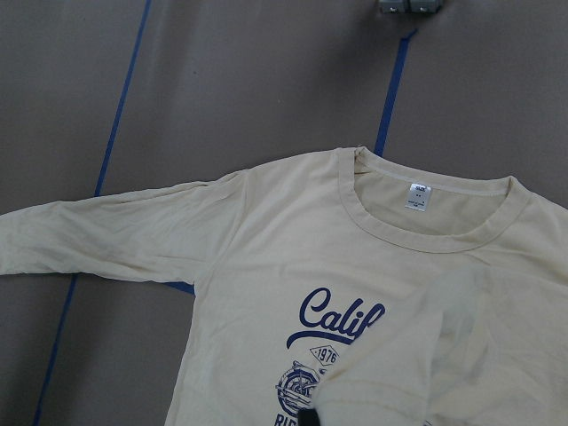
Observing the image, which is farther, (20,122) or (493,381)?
(20,122)

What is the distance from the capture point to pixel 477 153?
0.41 metres

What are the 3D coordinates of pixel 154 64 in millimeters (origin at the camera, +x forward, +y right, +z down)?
(598, -190, -215)

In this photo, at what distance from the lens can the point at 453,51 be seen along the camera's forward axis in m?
0.44

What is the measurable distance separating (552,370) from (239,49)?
19.64 inches

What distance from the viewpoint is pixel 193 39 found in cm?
57.7

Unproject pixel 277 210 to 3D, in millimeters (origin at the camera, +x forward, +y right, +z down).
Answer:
(490, -9, -1)

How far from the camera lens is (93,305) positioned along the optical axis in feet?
1.90

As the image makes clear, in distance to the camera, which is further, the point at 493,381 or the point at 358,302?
the point at 358,302

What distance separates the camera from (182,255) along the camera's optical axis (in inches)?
20.99

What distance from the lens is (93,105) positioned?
0.64 metres

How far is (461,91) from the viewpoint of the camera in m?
0.43

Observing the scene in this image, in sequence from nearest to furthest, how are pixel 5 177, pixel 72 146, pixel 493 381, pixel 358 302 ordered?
1. pixel 493 381
2. pixel 358 302
3. pixel 72 146
4. pixel 5 177

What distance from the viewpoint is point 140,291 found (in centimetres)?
55.1

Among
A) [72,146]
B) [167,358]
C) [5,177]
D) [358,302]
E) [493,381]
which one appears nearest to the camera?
[493,381]

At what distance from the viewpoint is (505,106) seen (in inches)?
16.13

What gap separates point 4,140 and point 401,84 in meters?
0.67

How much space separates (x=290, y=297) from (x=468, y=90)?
0.960ft

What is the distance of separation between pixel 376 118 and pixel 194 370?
36.7 cm

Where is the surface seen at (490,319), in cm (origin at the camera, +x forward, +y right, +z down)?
(38.5, 19.3, 10.2)

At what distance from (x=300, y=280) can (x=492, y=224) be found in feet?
0.68

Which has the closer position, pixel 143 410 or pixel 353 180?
pixel 353 180

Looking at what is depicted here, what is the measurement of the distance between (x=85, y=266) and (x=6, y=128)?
323 mm
